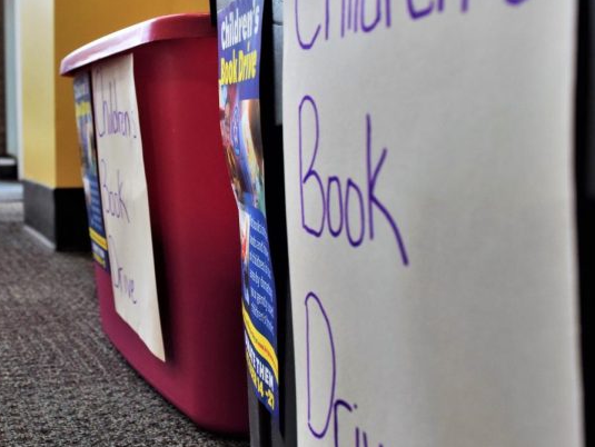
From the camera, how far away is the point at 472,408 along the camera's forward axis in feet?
1.15

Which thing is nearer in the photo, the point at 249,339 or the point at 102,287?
the point at 249,339

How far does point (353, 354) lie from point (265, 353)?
20 cm

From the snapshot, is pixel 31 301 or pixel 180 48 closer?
pixel 180 48

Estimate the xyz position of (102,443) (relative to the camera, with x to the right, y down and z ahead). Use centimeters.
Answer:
(-22, 25, 96)

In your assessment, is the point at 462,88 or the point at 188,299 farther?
the point at 188,299

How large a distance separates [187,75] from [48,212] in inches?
63.9

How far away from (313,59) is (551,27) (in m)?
0.17

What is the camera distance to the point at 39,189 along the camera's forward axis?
2563mm

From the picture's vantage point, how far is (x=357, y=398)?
0.44 meters

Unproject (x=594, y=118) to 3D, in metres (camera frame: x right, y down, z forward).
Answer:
(0.11, -0.04, 0.31)

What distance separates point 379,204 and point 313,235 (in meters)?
0.08

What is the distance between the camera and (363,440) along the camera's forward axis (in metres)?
0.44

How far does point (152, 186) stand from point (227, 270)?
138 mm

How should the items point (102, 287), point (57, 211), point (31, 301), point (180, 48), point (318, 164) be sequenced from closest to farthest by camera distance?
1. point (318, 164)
2. point (180, 48)
3. point (102, 287)
4. point (31, 301)
5. point (57, 211)

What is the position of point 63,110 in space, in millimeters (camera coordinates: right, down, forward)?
(-664, -321, 2402)

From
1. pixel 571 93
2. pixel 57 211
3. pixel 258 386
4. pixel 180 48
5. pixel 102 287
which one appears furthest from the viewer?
pixel 57 211

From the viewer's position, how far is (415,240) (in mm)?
370

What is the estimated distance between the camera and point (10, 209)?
3.40 meters

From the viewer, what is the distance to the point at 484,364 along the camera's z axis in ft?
1.13

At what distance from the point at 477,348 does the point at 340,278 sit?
11 centimetres

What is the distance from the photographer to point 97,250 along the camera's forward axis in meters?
1.34

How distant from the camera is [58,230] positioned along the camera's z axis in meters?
2.38
